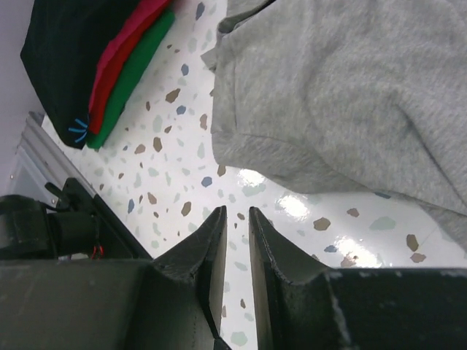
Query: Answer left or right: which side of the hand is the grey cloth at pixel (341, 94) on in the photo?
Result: Right
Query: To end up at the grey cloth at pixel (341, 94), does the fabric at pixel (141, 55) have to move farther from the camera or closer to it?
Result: Closer
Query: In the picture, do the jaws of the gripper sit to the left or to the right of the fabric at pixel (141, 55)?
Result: Right
